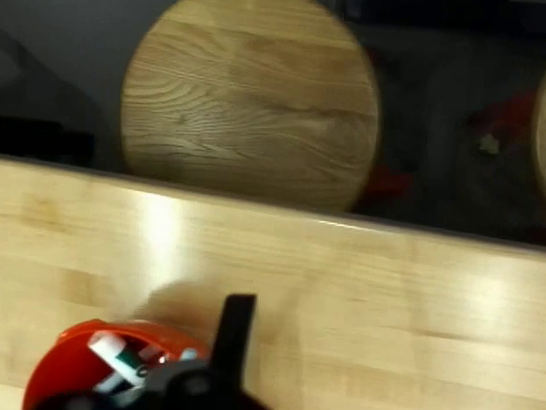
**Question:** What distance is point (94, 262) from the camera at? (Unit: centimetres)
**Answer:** 49.8 centimetres.

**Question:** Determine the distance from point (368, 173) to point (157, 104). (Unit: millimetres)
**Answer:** 281 millimetres.

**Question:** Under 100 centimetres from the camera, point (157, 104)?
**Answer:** Yes.

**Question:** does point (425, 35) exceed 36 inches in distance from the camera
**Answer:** Yes.

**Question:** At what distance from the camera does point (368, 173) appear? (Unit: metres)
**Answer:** 0.767 metres.

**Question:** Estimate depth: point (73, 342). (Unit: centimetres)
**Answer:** 44.1 centimetres.

